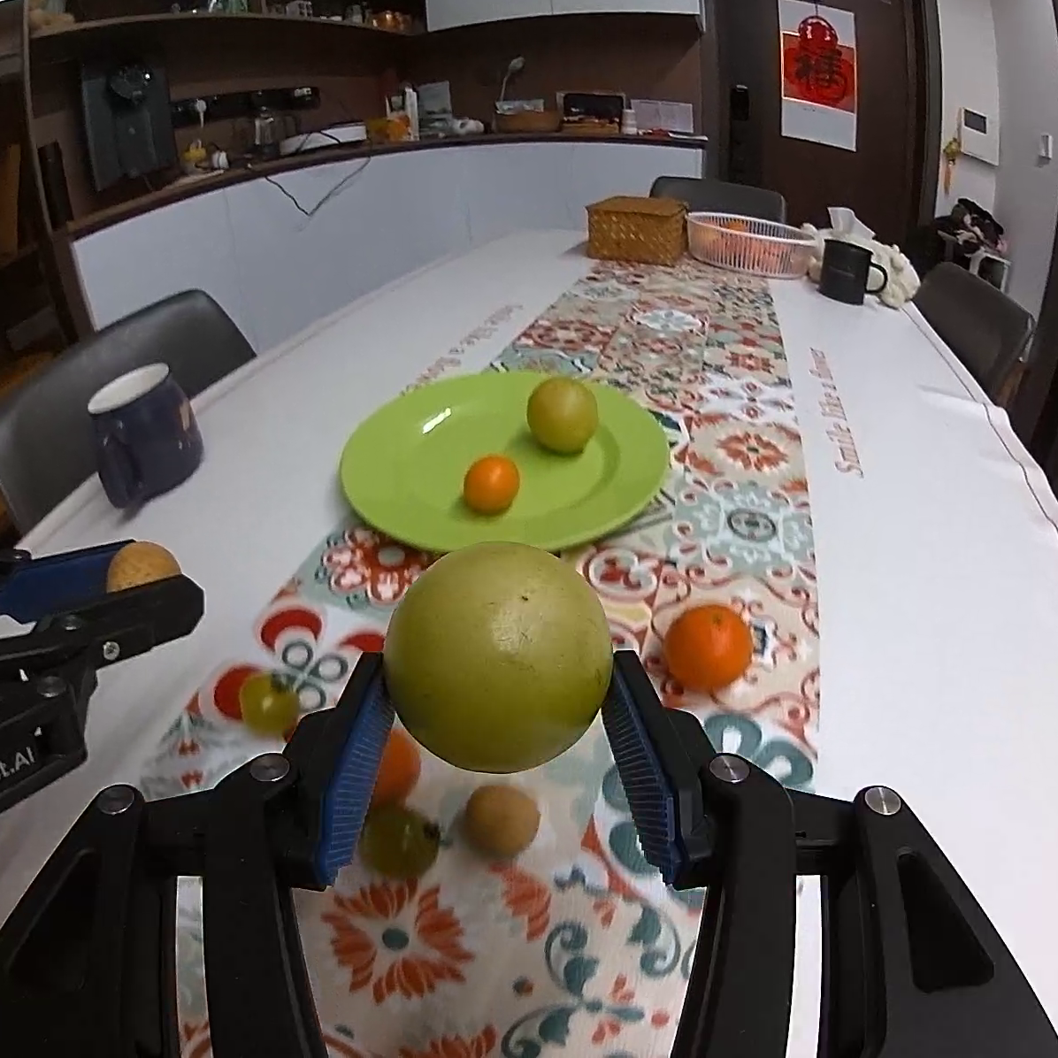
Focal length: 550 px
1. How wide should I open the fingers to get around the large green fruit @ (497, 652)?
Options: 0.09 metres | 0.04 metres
0.04 metres
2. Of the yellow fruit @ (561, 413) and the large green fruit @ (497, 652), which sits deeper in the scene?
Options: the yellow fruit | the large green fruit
the yellow fruit
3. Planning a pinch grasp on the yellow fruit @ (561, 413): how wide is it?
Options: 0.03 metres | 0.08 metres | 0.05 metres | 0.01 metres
0.05 metres
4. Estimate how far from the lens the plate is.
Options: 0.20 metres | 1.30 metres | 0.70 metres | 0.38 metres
0.38 metres
